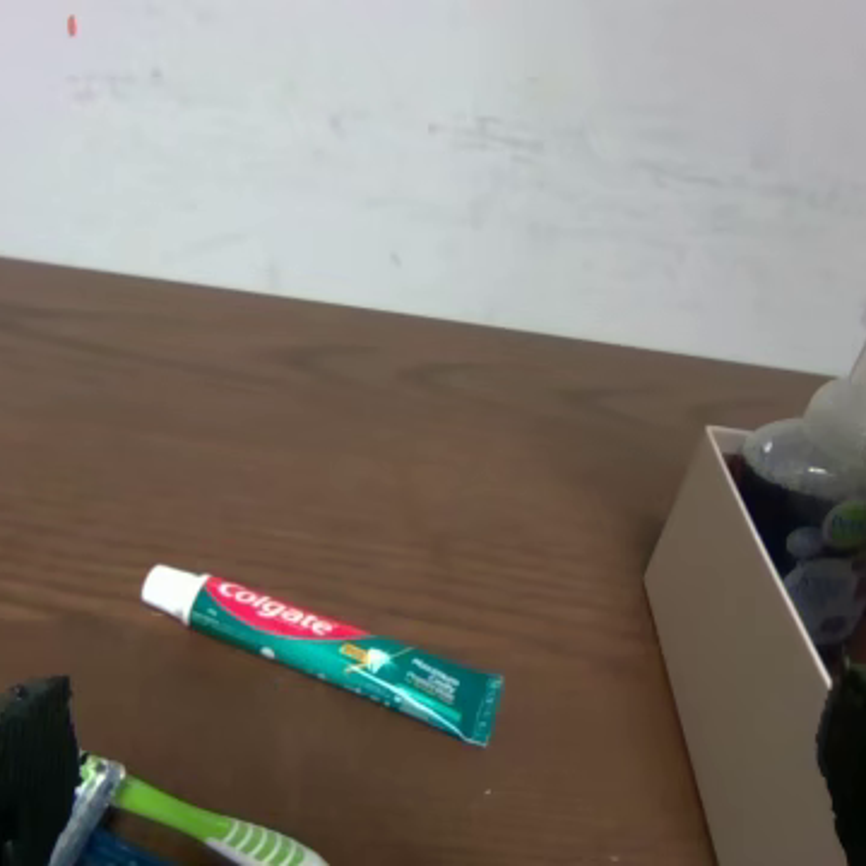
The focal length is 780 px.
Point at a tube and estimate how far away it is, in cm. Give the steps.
Pixel: (366, 662)
Edges: (144, 590), (493, 712)
Size in pixels = √((493 - 144)² + (712 - 590)²) = 370 px
True size ≈ 14.5 cm
Depth = focal length × true size / size in pixels = 780 × 14.5 / 370 = 30.6 cm
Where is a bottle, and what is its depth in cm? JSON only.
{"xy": [838, 484], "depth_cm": 28.9}
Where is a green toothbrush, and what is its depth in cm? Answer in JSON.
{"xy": [196, 821], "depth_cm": 24.0}
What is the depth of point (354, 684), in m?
0.29
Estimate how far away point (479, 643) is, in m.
0.34
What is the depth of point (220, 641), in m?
0.31
